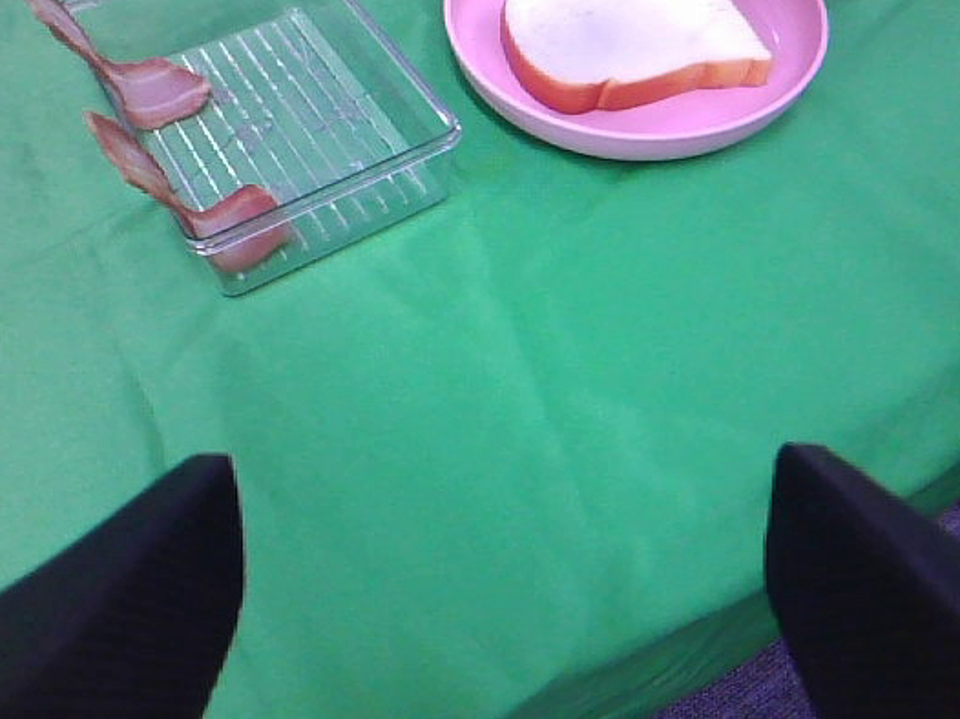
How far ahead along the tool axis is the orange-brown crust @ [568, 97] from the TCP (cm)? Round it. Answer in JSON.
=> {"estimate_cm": 37}
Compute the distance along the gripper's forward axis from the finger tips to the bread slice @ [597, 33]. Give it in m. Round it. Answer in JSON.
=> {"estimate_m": 0.40}
